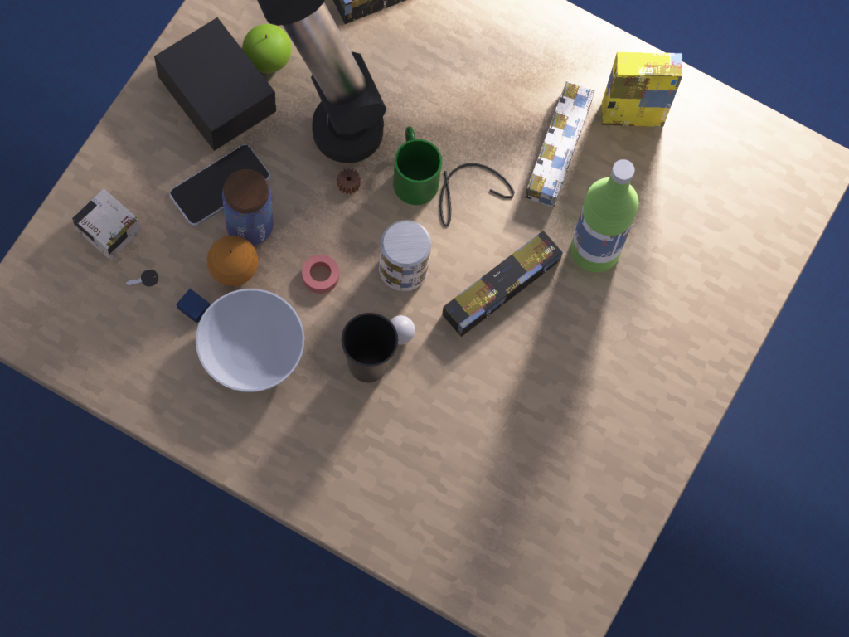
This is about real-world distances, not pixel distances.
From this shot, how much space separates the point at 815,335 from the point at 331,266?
1.227 m

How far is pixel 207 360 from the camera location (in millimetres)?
2840

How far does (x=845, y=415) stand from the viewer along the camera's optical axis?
12.111 ft

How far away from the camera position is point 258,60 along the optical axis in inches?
117.14

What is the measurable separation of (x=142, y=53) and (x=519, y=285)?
130.0cm

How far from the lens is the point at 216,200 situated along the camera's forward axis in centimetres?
294.4

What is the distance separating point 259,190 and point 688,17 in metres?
1.450

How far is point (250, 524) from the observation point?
3.568 metres

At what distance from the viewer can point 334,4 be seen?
3.073 metres

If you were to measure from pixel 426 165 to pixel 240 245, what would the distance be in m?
0.326

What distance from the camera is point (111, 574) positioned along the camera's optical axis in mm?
3526

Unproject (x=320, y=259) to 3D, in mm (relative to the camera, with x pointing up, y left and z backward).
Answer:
(89, 156, -2909)

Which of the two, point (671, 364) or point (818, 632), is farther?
point (818, 632)

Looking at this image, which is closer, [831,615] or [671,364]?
[671,364]

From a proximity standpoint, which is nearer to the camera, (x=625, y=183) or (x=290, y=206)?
(x=625, y=183)

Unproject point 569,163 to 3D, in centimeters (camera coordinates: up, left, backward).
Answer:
(23.6, -22.1, -297.0)

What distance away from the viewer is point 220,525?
3.565 m

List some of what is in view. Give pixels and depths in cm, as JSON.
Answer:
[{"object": "bottle", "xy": [605, 220], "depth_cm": 276.1}, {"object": "box", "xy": [107, 224], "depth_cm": 288.0}]
